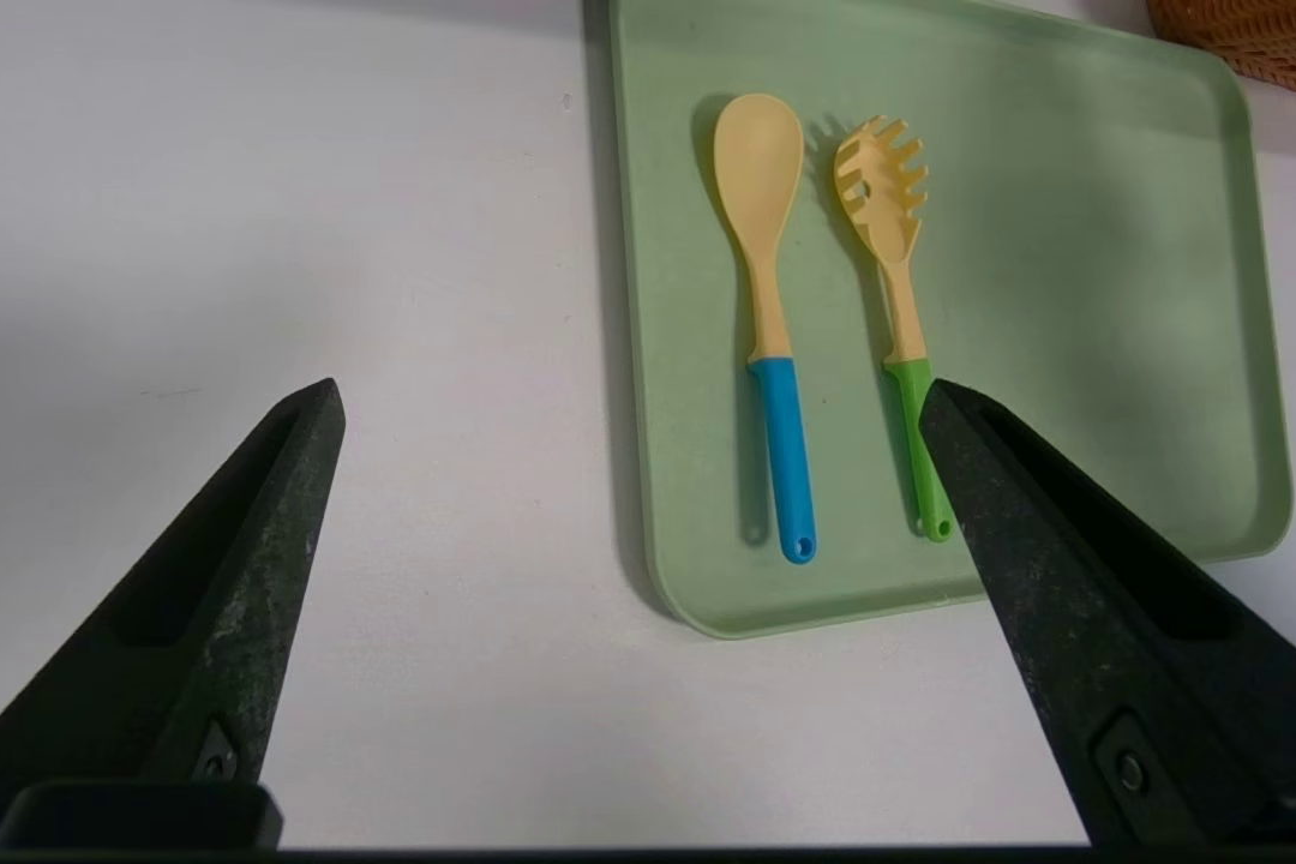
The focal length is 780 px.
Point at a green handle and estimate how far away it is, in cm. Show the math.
Pixel: (933, 526)
Opposite edges: (907, 361), (945, 539)
Span in pixels = √((945 − 907)² + (539 − 361)²) = 182 px
Actual span ≈ 7.7 cm
Depth = focal length × actual span / span in pixels = 780 × 7.7 / 182 = 33.0 cm
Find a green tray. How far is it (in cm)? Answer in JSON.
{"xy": [1092, 256], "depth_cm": 37.6}
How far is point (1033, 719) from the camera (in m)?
0.340
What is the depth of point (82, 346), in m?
0.226
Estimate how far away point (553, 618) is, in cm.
26.9
